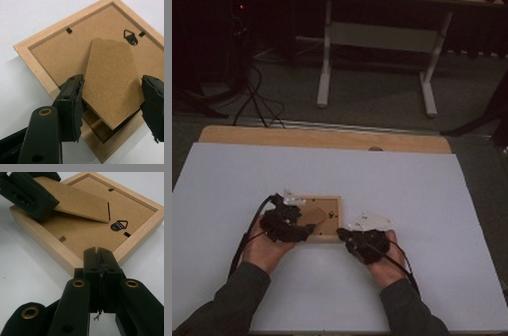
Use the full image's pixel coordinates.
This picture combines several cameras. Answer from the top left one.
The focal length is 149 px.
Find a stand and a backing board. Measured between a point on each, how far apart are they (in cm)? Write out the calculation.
Stand: pixel (109, 82), depth ≈ 9.5 cm
Backing board: pixel (57, 51), depth ≈ 13.5 cm
Offset in the image plane ≈ 5.3 cm
Depth offset = 13.5 − 9.5 = 4.0 cm
Straight-line distance = √(offset in the image plane² + depth offset²) = √(5.3² + 4.0²) = 6.6 cm
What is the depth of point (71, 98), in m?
0.071
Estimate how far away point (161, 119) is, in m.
0.072
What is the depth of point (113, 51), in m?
0.118
